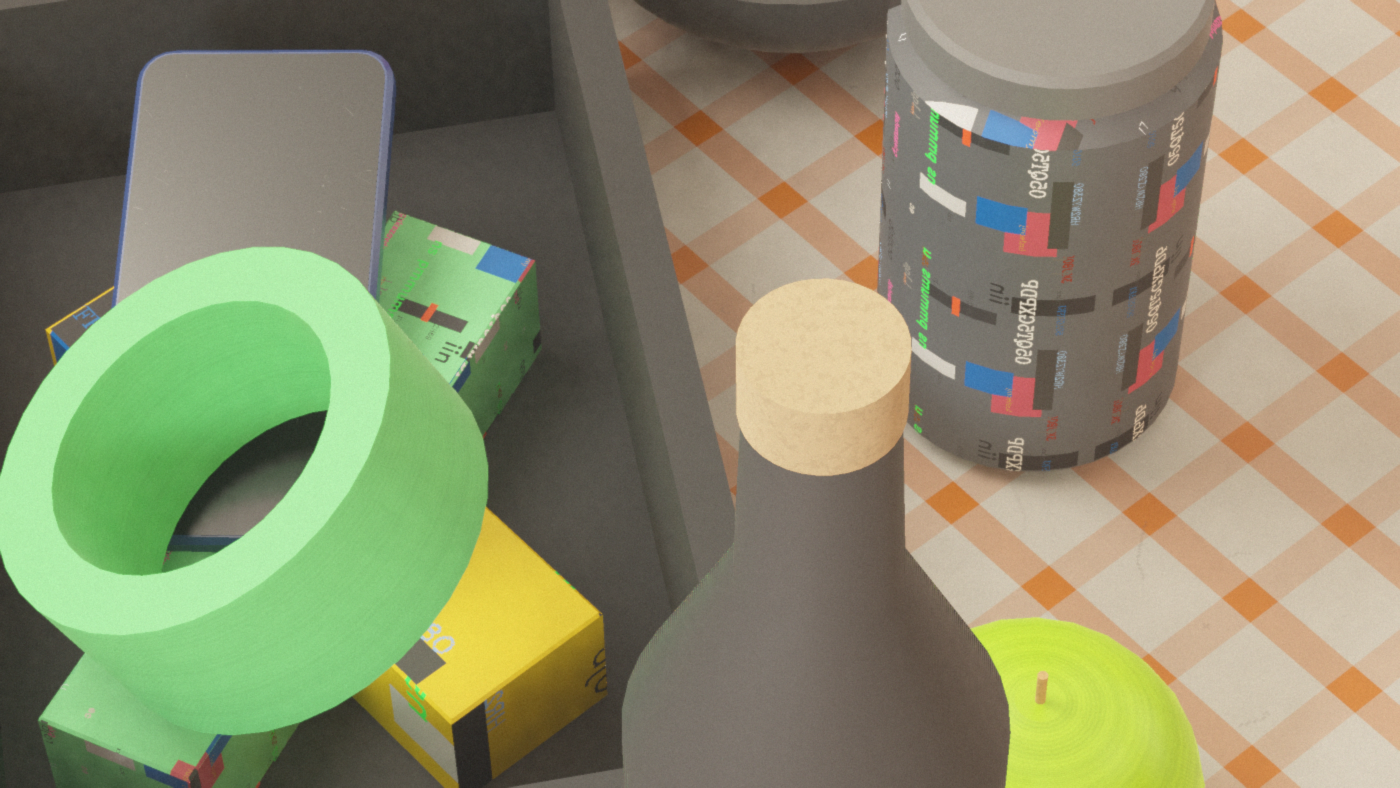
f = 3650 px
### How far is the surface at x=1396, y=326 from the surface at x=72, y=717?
~38.1 centimetres

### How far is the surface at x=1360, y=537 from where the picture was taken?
Around 97.0 centimetres.

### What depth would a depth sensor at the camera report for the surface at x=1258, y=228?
103.9 centimetres, roughly.

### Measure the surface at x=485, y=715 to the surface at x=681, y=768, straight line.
Just about 21.4 centimetres.

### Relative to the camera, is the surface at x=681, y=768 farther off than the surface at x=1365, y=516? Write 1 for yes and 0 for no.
0

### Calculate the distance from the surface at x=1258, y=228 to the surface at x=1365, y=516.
I'd say 10.4 centimetres.

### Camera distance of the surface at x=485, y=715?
The camera is 89.9 centimetres from the surface at x=485, y=715.

